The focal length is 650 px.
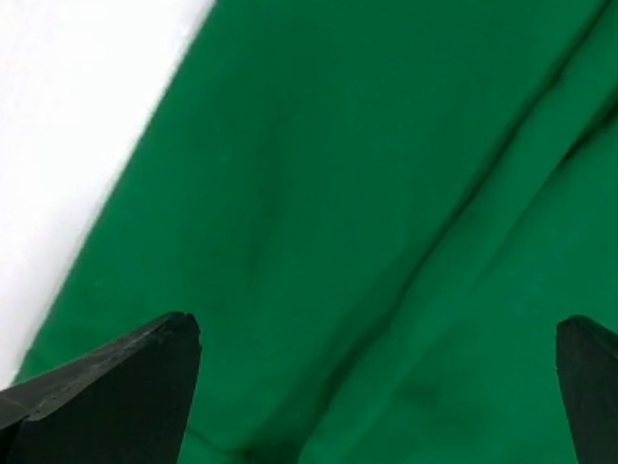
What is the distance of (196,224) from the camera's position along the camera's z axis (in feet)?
0.70

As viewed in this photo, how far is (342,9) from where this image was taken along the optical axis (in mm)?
185

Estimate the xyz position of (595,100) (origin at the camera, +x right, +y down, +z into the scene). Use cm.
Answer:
(8.6, -4.0, 18.7)

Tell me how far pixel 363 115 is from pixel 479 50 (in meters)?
0.04

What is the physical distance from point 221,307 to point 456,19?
4.67 inches

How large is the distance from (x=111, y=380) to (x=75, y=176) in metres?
0.12

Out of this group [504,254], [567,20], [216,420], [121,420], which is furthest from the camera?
[216,420]

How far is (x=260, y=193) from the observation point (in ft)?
0.68

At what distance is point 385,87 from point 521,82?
41mm

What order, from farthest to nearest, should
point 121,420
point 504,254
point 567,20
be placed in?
1. point 504,254
2. point 567,20
3. point 121,420

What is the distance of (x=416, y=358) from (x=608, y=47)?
4.68 inches

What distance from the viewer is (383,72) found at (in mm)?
190

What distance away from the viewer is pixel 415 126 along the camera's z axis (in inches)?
7.68

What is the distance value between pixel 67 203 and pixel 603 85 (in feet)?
0.56

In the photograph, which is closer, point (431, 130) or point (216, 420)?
point (431, 130)

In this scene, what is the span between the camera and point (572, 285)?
8.31 inches

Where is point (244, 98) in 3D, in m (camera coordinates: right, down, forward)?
(-0.018, -0.039, 0.197)

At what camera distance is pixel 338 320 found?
0.22 m

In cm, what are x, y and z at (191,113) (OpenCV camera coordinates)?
(-3.4, -3.5, 20.0)

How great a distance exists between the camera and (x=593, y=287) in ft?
0.69

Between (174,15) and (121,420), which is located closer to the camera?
(121,420)

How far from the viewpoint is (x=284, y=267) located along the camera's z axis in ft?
0.71

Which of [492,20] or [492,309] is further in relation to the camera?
[492,309]
